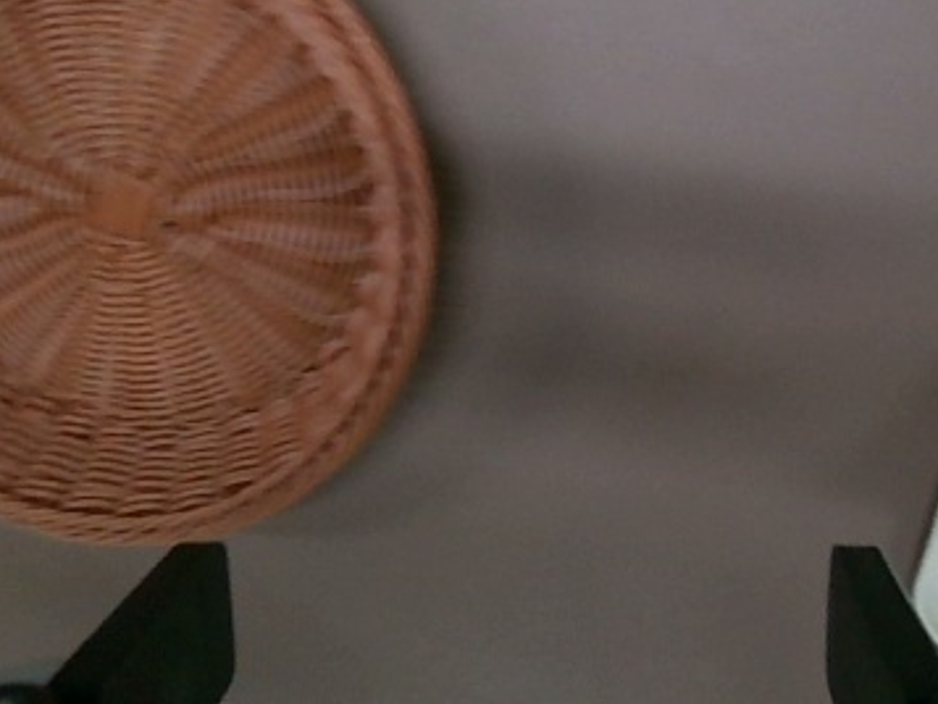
**State the lateral offset of the basket located at <109, 232> with respect to the gripper tips. Give it in m.**
Left by 0.217m

**Tell me whether the jaws would still fall short of the basket located at <109, 232> once pushed 0.13m along their axis. Return a boolean.**
True

